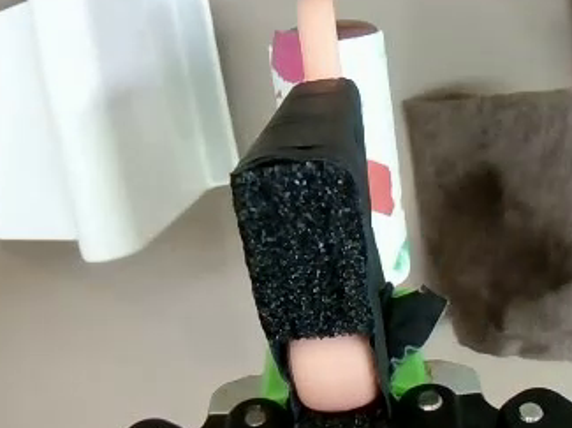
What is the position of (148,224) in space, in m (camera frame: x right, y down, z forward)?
(-0.055, 0.005, 0.252)

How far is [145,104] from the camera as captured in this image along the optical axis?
0.855 feet

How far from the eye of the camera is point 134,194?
24.3cm

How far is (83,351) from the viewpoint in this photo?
0.33m

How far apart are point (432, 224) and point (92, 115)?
23.6 cm

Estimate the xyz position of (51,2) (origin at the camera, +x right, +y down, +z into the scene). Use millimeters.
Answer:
(-86, -75, 212)

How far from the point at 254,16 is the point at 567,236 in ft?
0.69

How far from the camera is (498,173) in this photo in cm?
34.2

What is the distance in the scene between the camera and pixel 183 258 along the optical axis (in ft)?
1.12

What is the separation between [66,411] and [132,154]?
0.17 meters

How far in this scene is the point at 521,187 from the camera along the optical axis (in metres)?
0.33

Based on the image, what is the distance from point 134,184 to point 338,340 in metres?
0.16

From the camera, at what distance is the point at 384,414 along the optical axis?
110mm

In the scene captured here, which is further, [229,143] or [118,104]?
[229,143]

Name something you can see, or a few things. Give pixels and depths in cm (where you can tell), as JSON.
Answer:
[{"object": "brown cloth", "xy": [525, 222], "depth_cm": 33.7}, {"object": "roll", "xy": [377, 81]}, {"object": "stand", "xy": [87, 134], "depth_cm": 22.5}]

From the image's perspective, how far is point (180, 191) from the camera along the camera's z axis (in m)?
0.29

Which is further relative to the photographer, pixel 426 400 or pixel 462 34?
pixel 462 34

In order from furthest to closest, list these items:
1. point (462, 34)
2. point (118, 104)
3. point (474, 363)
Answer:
point (474, 363) > point (462, 34) > point (118, 104)
